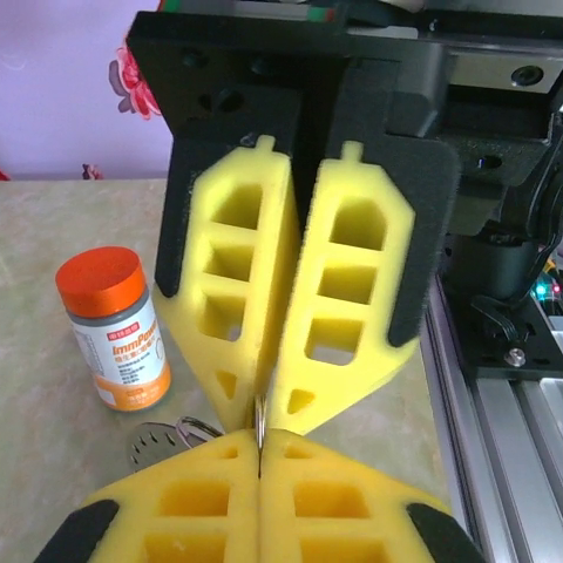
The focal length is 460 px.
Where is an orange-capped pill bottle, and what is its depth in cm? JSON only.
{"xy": [102, 286], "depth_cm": 26.6}
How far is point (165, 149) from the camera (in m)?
0.717
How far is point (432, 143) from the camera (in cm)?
8.8
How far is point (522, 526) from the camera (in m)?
0.244
